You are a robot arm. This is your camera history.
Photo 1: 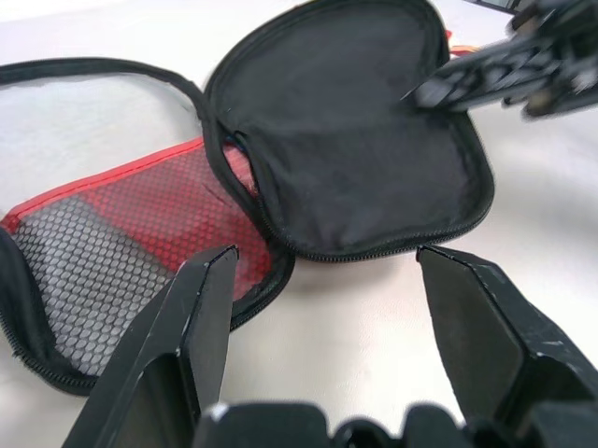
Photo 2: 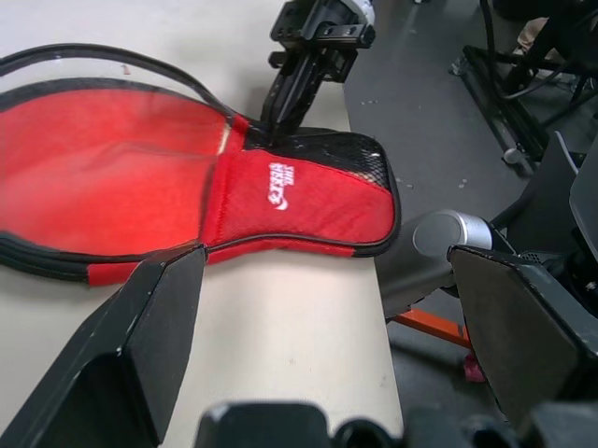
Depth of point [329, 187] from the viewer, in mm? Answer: Somewhere near 249 mm.
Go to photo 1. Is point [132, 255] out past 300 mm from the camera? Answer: No
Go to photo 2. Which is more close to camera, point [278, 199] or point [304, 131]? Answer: Point [278, 199] is in front.
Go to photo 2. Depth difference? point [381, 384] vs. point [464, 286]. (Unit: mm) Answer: About 104 mm further away.
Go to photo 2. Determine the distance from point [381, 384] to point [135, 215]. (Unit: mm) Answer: My estimate is 166 mm.
